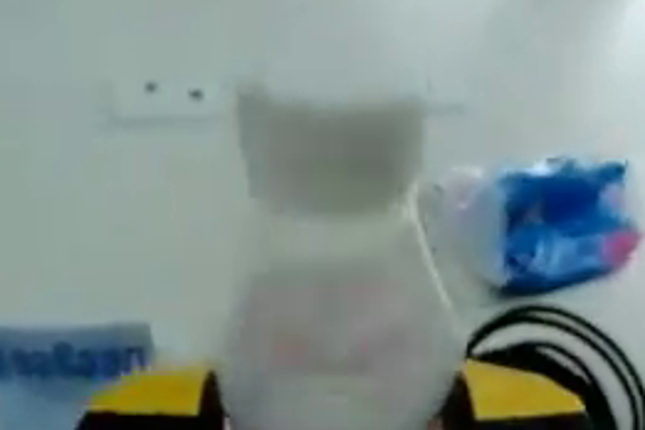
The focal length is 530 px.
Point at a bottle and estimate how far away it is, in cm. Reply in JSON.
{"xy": [339, 344], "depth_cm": 8.3}
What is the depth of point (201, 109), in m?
0.349
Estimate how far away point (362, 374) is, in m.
0.084
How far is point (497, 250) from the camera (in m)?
0.270
